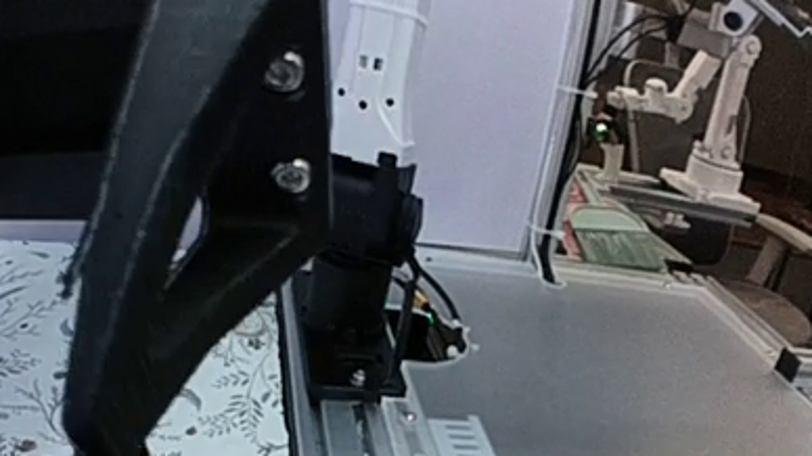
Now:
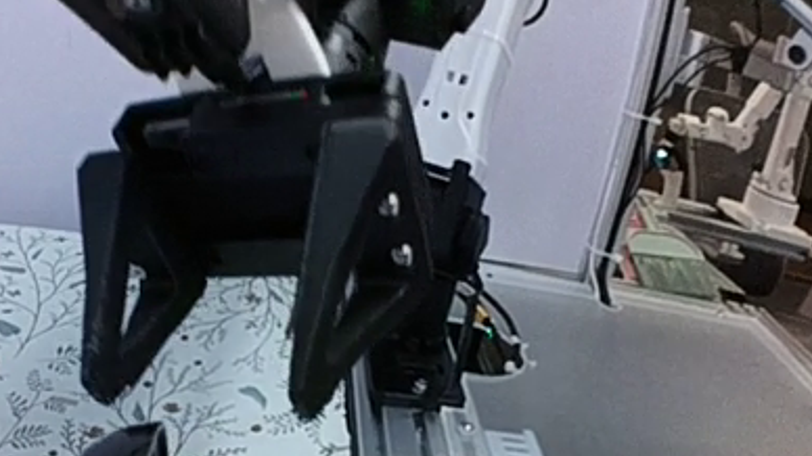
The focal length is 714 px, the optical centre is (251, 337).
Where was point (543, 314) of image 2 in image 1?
[484, 296]
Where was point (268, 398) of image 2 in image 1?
[203, 399]
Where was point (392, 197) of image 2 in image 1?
moved
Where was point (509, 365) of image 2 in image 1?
[451, 349]
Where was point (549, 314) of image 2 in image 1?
[491, 295]
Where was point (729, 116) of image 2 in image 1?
[667, 86]
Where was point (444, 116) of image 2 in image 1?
[362, 105]
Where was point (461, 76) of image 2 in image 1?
[375, 60]
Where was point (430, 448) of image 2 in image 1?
[371, 441]
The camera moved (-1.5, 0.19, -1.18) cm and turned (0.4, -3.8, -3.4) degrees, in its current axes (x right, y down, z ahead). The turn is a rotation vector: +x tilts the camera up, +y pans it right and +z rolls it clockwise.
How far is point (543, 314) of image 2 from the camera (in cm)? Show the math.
In image 1: (484, 296)
Lens distortion: too large to triangulate
Depth by eye ≈ 65.9 cm
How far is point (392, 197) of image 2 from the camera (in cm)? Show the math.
In image 1: it moved, so can't triangulate
Depth by eye ≈ 19.9 cm
